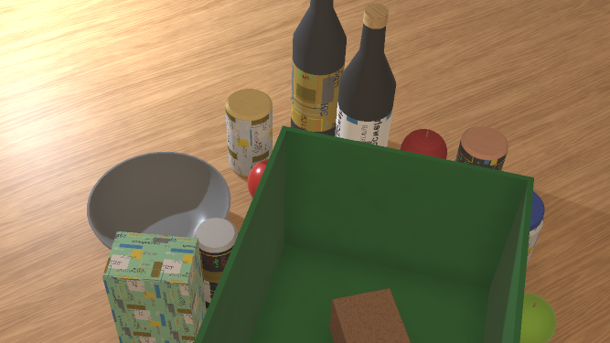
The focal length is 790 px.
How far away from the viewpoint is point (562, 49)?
56.36 inches

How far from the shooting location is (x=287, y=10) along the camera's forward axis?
4.863ft

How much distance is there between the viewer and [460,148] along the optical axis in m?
1.092

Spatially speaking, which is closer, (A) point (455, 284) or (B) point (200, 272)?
(B) point (200, 272)

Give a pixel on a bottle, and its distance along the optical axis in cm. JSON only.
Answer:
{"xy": [368, 85], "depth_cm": 102.8}

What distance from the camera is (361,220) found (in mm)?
1025

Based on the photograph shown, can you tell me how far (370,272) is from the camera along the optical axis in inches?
42.24

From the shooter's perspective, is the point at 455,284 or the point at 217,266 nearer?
the point at 217,266

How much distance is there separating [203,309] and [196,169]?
9.29 inches

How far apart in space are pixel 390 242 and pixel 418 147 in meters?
0.183

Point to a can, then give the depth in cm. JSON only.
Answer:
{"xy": [249, 129], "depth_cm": 111.5}

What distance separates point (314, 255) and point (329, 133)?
0.217 metres

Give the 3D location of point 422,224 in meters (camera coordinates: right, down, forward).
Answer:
(0.149, 0.067, 1.000)

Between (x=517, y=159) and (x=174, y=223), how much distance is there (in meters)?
0.536

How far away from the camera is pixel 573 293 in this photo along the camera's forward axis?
1.062 m

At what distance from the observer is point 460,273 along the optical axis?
1051 millimetres

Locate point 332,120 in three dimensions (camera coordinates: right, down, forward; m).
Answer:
(0.041, -0.077, 1.199)

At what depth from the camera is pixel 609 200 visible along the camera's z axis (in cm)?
118.1
